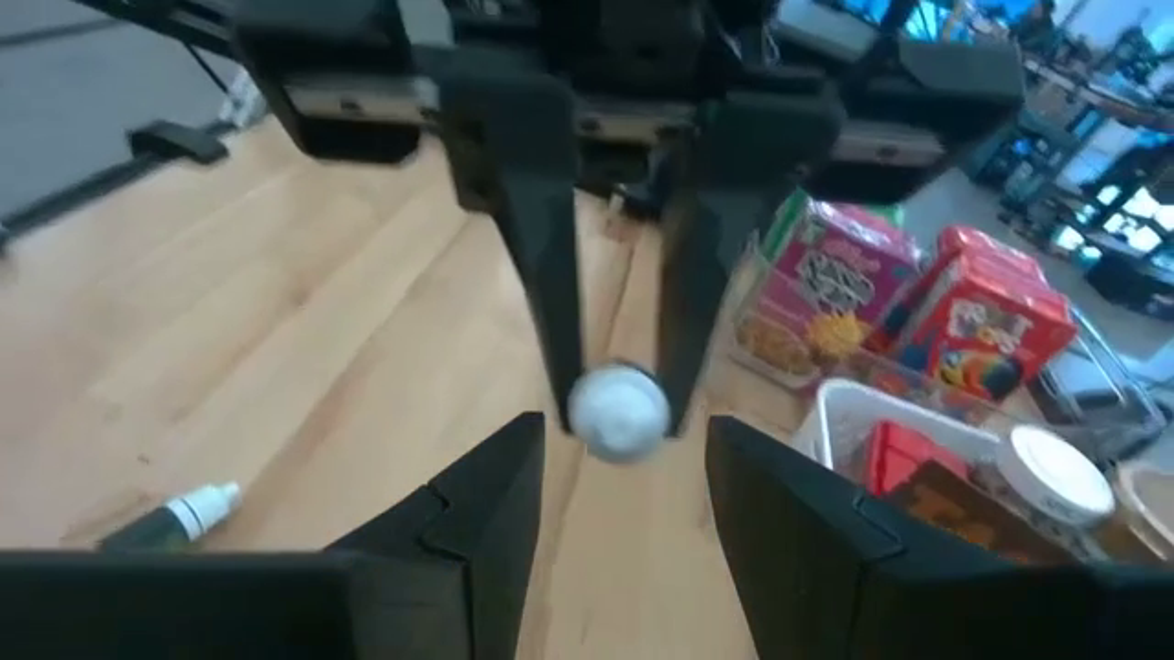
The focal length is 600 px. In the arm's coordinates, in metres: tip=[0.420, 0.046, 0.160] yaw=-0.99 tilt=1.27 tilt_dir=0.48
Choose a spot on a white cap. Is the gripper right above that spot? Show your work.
White cap: at (1053, 475)
Where the gripper would land: (639, 434)
Gap right in the picture ~ 0.224 m
Gap up in the picture ~ 0.088 m (measured in the arm's xy plane; from this camera angle, the point appears below the landing spot)
Picture right, in the arm's axes = (cos(yaw), sin(yaw)) = (cos(-0.99), sin(-0.99)) = (0.549, -0.836)
Picture up, in the arm's axes = (-sin(yaw), cos(yaw)) = (0.836, 0.549)
Move = gap right * picture right + gap up * picture up = 0.224 * (0.549, -0.836) + 0.088 * (0.836, 0.549) = (0.197, -0.139) m
Target = tip + move = (0.420, 0.046) + (0.197, -0.139) = (0.617, -0.093) m
Distance to move = sqrt(0.197**2 + (-0.139)**2) = 0.241 m
Lined up (within 0.02 m)? 0.241 >= 0.02, so no
